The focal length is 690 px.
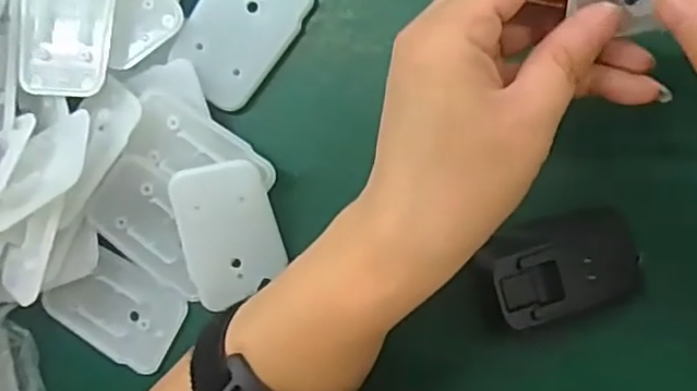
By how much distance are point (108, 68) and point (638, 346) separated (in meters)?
0.268

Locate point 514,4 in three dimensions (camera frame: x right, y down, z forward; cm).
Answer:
(5.4, -6.2, 22.2)

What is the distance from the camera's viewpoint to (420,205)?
8.55 inches

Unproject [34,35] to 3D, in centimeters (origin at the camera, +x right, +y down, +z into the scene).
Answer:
(-14.0, -7.2, 31.9)

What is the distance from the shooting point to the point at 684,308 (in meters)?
0.299

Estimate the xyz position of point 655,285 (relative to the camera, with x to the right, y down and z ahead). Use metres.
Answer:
(0.137, 0.040, 0.304)

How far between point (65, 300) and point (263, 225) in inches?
4.31

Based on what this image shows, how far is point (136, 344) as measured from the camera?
0.342 meters

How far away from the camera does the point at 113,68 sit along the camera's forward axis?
31.7 centimetres

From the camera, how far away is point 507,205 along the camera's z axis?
0.224m

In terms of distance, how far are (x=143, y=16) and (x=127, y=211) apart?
0.089 metres

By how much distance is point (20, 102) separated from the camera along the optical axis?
328 mm

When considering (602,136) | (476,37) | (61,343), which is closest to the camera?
(476,37)

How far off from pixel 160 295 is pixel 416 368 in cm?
12.8

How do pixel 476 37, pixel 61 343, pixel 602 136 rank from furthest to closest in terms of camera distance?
pixel 61 343 > pixel 602 136 > pixel 476 37

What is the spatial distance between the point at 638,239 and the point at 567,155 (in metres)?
0.050

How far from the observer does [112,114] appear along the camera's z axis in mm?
320

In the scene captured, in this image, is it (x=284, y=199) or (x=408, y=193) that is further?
(x=284, y=199)

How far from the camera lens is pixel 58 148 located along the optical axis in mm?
311

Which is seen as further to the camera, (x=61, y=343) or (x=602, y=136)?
(x=61, y=343)

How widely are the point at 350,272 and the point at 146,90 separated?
0.463 feet

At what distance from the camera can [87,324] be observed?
1.136ft

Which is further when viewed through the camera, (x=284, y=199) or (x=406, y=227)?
(x=284, y=199)
